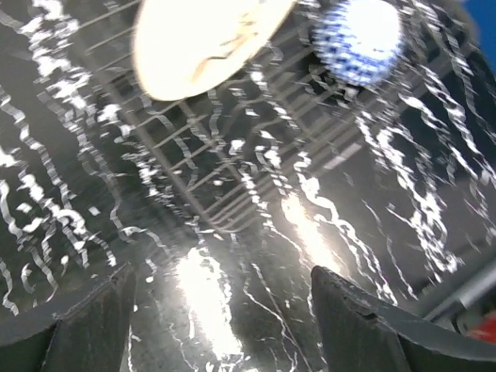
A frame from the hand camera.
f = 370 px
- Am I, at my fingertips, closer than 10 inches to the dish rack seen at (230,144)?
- no
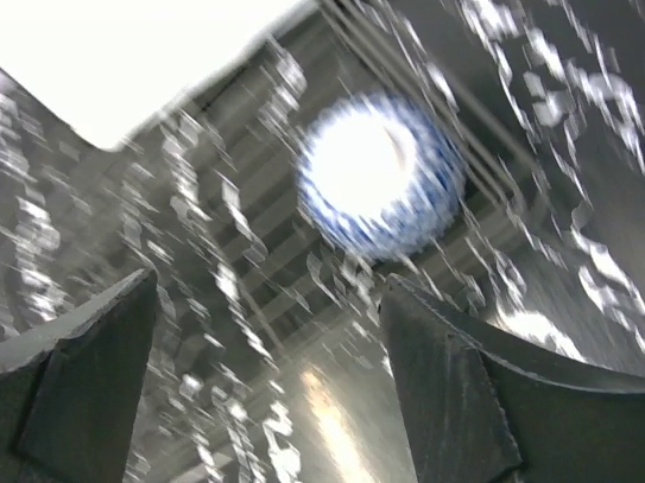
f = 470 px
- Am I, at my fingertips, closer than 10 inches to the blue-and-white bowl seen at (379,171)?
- yes
